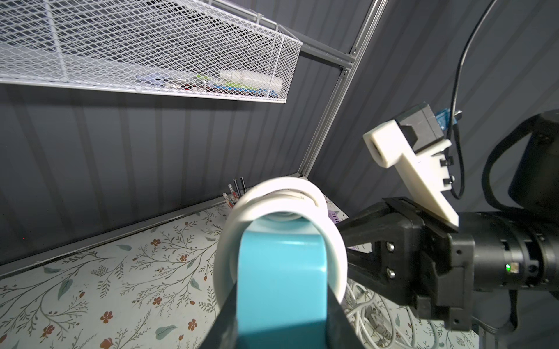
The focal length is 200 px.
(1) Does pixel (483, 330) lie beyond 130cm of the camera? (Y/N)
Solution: N
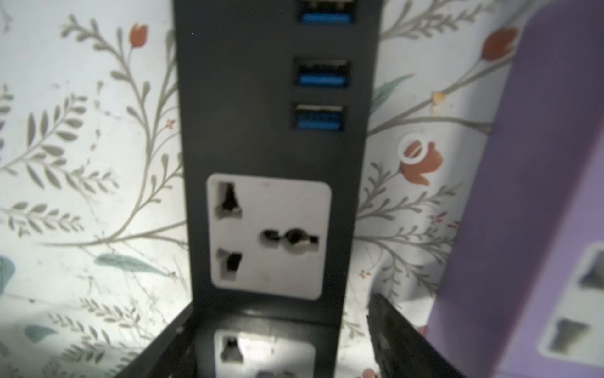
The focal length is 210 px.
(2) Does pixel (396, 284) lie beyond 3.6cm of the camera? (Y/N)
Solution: Y
